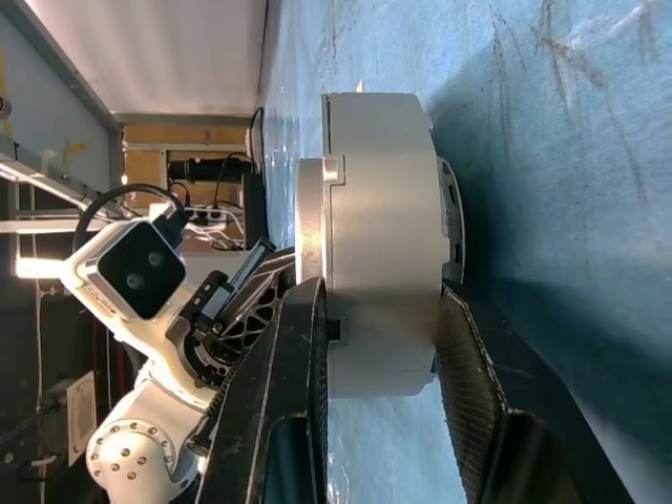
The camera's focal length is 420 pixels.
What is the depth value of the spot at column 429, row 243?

87 millimeters

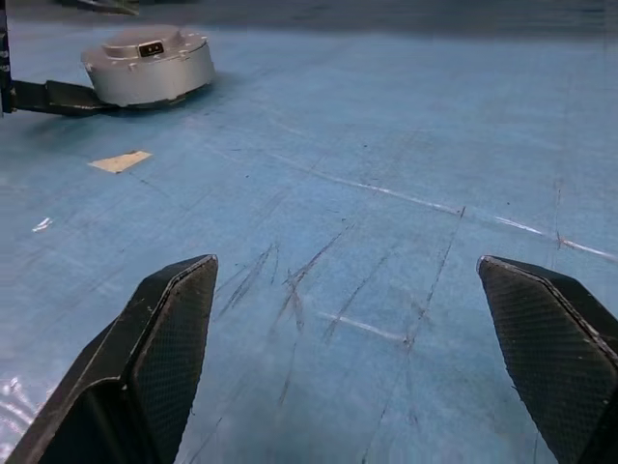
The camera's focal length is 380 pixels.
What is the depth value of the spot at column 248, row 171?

203 millimeters

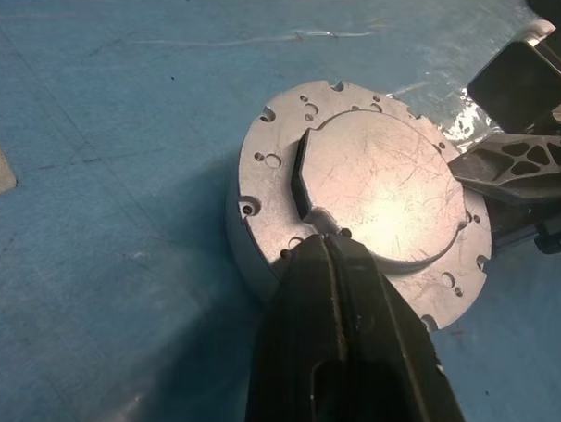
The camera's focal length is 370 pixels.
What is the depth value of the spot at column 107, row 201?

117 millimeters

